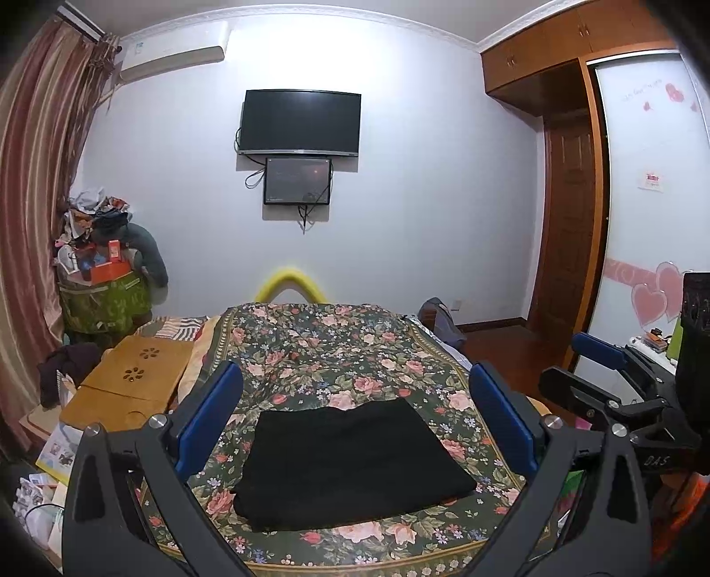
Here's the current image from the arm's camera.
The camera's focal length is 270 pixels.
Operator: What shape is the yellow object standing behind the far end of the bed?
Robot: It is a rounded arch, like an upside-down U.
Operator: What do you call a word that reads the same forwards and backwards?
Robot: A palindrome
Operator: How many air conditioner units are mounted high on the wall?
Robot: One
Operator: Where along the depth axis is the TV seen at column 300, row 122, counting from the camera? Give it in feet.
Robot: 4.6
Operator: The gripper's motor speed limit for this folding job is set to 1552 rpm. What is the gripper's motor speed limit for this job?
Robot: 1552 rpm
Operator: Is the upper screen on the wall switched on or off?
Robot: Switched off
